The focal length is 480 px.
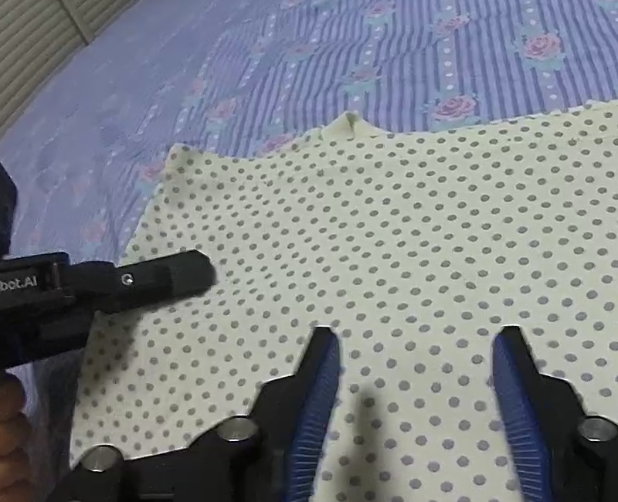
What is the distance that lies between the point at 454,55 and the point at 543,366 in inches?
7.24

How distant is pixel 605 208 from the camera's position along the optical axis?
5.81 inches

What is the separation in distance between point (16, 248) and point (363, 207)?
0.348 metres

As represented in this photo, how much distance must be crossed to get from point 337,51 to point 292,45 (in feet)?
0.171

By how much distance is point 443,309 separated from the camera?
15.9cm

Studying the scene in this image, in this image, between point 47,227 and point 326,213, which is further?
point 47,227

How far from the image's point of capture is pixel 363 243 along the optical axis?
0.632ft

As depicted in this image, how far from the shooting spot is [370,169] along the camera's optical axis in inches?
8.42

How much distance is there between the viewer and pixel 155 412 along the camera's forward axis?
0.583 ft

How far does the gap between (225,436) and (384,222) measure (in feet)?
0.426

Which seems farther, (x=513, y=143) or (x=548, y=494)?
(x=513, y=143)

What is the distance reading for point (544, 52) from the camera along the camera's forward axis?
0.213 metres

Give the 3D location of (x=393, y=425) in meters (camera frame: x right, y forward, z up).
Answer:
(0.025, 0.144, -0.057)

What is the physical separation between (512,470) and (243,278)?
0.135 m

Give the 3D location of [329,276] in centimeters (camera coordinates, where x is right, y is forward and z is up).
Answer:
(0.8, 19.0, -1.0)

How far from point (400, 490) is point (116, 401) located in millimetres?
125

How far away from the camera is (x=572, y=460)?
0.207 feet

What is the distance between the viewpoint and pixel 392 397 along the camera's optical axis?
150mm

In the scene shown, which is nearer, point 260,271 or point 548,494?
point 548,494

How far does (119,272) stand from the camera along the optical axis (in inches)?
7.86

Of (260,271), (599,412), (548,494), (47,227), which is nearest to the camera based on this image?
(548,494)

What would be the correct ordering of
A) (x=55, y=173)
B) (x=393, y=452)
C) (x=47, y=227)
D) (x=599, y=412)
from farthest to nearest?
(x=55, y=173) → (x=47, y=227) → (x=393, y=452) → (x=599, y=412)

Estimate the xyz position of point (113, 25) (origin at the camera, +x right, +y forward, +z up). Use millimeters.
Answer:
(-481, 947, 493)
